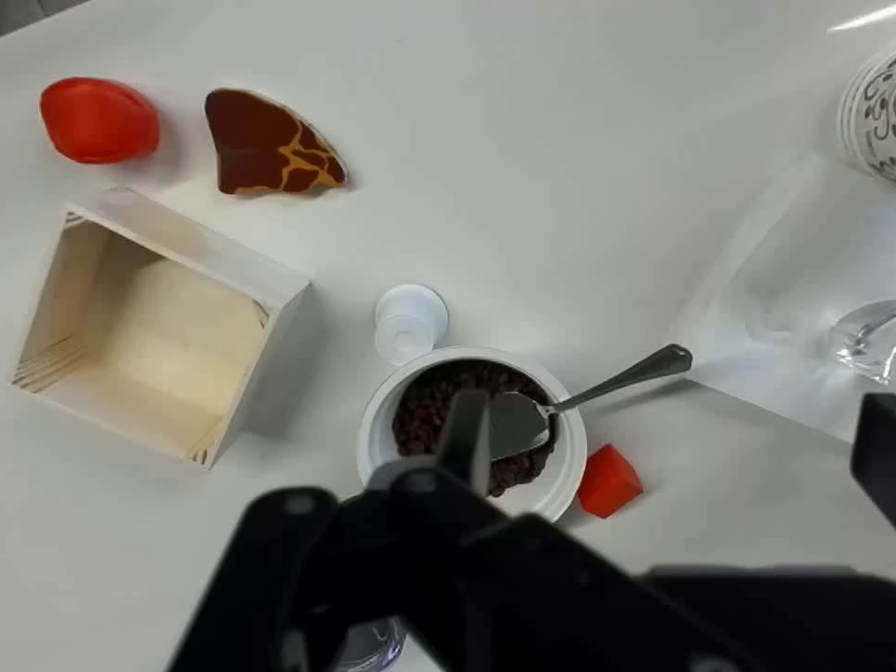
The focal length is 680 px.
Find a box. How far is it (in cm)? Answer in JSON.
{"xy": [164, 306], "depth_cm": 47.8}
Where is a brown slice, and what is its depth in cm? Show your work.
Location: (276, 157)
Edges: (275, 102), (276, 190)
Size in pixels = sqrt((276 - 275)**2 + (190 - 102)**2) = 88 px
Actual size ~ 5.4 cm
Depth = focal length * actual size / size in pixels = 680 * 5.4 / 88 = 41.7 cm
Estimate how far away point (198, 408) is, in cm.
50.2
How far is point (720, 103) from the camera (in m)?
0.44
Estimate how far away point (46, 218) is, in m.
0.46
